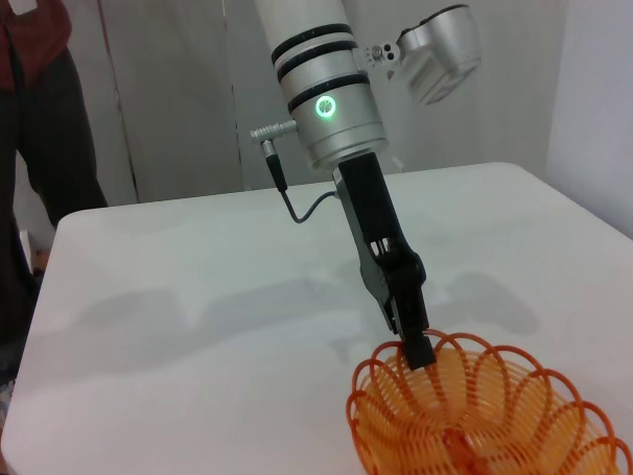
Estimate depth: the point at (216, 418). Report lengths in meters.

Approximately 0.450 meters

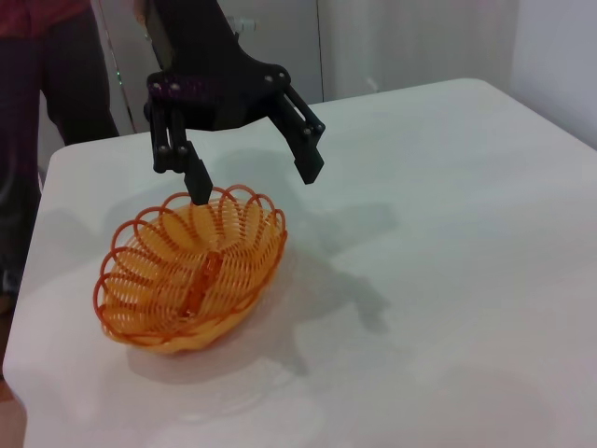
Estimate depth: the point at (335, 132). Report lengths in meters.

Approximately 0.724 meters

